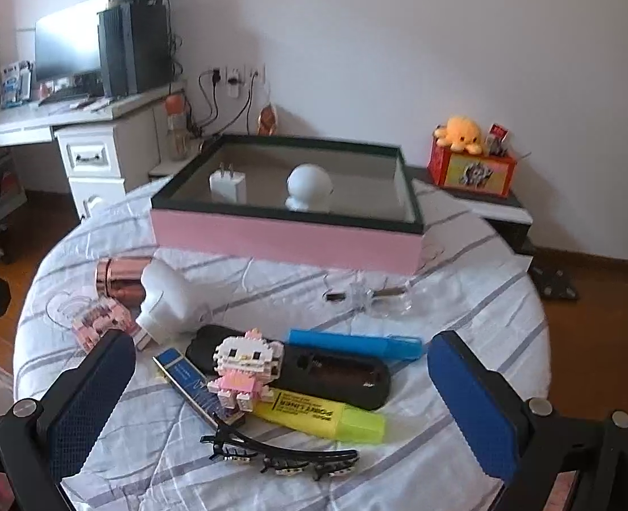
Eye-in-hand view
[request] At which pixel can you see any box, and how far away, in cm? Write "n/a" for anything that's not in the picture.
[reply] (286, 236), 33.6 centimetres
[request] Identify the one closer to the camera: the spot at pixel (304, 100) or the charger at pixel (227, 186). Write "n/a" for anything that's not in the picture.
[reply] The charger at pixel (227, 186).
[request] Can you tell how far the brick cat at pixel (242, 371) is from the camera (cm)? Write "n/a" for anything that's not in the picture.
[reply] 20.8 centimetres.
